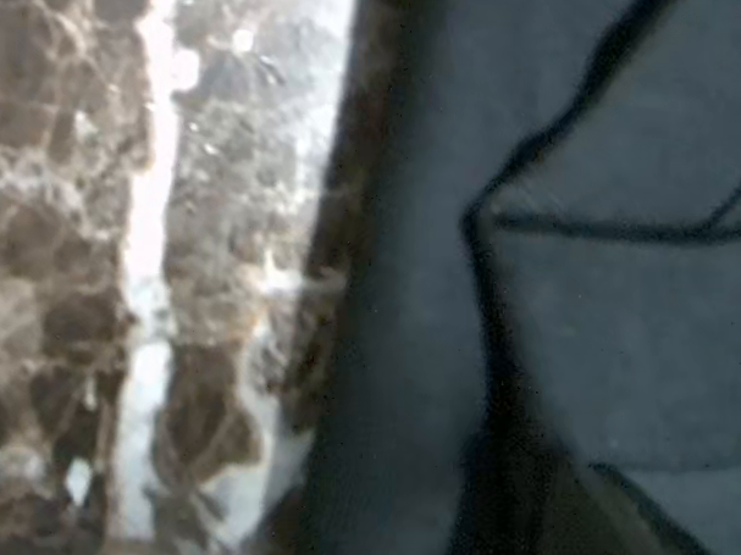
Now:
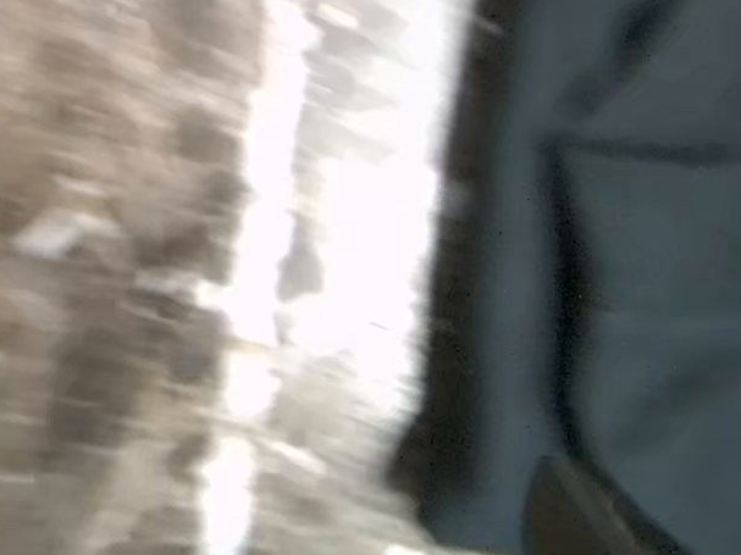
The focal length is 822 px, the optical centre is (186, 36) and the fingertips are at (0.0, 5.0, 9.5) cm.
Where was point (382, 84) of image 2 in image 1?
[314, 142]
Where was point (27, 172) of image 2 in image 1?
out of view
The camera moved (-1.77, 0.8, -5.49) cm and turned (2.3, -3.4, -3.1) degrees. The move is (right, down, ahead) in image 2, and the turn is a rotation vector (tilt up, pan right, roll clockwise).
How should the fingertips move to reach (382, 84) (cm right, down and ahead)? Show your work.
Same point in image 1: (314, 142)
Lens distortion: small
Without the rotation = (314, 142) rotated by (-2.3, 3.4, 3.1) degrees = (358, 185)
Parallax in y = 185 - 84 = 101 px
Pixels from centre = 185 - 36 = 149 px
Depth = (focal length * move down - pixels from centre * move ahead) / parallax = (822 * 0.8 - 149 * (-5.49)) / 101 = (657.6 - (-818.01)) / 101 = 1475.61 / 101 = 14.6 cm
Right of the camera = (x - centre x) * depth / focal length = (382 - 186) * 14.6 / 822 = 3.5 cm
Down from the camera = (y - centre y) * depth / focal length = (84 - 36) * 14.6 / 822 = 0.9 cm
From the fingertips = (right, down, depth) - fingertips = (3.5, 0.9, 14.6) - (0.0, 5.0, 9.5) = (3.5, -4.1, 5.1) cm
Is that point where the fingertips would close? no
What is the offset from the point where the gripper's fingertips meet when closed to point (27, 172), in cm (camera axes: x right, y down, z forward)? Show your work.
Same point in image 1: out of view, so can't triangulate
Estimated depth ~ 15.1 cm
Right of the camera ~ -2.9 cm
Down from the camera ~ 2.3 cm
From the fingertips = (right, down, depth) - fingertips = (-2.9, 2.3, 15.1) - (0.0, 5.0, 9.5) = (-2.9, -2.7, 5.6) cm
Is that point where the fingertips would close? no
